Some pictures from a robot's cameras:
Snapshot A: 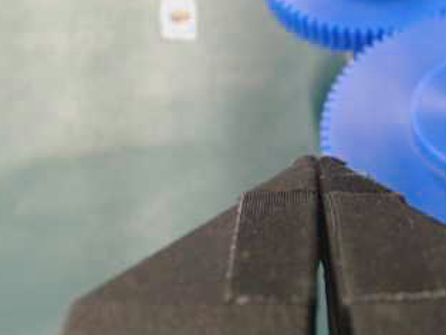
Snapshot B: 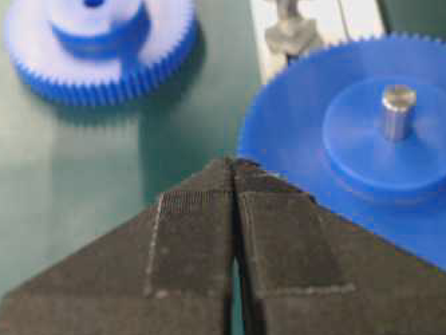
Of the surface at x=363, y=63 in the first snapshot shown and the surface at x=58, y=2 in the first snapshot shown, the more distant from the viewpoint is the surface at x=58, y=2 in the first snapshot shown.
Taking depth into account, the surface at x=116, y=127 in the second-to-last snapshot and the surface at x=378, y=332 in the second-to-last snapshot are 13.0 inches apart.
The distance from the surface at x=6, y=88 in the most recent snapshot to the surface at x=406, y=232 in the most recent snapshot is 8.6 inches.
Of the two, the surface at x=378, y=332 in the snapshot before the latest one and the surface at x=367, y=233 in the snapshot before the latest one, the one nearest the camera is the surface at x=378, y=332 in the snapshot before the latest one.
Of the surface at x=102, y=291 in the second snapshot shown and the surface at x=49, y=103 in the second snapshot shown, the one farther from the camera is the surface at x=49, y=103 in the second snapshot shown.
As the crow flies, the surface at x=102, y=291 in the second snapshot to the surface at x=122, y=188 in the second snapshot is 11.6 inches.
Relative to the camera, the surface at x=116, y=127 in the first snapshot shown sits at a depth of 16.2 inches.
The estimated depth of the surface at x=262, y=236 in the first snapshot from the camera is 4.5 inches.
